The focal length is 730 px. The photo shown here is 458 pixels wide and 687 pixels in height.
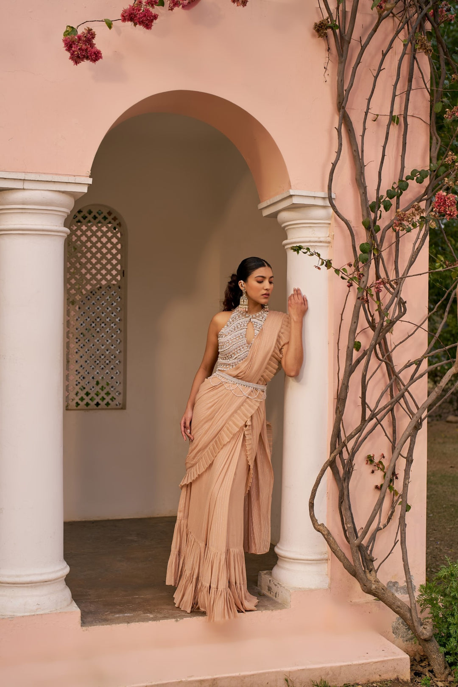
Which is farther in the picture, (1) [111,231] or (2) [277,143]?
(1) [111,231]

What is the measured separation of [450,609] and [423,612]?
0.76ft

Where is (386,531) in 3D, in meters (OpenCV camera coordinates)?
(0.87, 1.04, 4.05)

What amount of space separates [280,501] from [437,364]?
2.03 metres

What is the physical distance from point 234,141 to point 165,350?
2373mm

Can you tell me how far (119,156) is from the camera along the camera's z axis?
6.11m

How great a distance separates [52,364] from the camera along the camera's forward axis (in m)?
3.47

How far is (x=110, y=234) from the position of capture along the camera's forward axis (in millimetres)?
6223

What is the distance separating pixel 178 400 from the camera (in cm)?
623

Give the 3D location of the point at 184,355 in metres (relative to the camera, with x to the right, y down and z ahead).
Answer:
(-0.38, 0.10, 6.25)

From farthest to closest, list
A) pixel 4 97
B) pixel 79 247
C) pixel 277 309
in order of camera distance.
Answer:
pixel 79 247
pixel 277 309
pixel 4 97

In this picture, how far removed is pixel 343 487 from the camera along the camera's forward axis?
3846 mm

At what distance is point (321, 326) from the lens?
394 centimetres

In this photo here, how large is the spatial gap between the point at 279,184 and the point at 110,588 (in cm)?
243

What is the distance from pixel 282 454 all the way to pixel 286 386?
1.81ft

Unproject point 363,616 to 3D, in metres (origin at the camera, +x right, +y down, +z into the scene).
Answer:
(0.72, 1.47, 3.94)

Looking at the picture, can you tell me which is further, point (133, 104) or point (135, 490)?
point (135, 490)

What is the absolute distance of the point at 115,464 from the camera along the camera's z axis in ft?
19.7

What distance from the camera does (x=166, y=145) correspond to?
623cm

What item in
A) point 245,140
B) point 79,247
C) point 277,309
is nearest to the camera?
point 245,140

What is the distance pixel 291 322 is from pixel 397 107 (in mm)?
1365

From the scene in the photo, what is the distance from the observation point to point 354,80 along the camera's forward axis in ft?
13.1

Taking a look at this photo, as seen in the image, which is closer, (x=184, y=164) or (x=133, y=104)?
(x=133, y=104)
